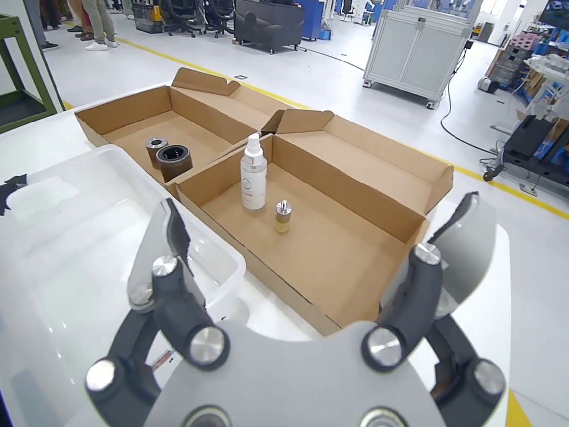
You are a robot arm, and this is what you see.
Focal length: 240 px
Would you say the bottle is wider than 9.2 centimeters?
No.
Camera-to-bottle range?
36.0 centimeters.
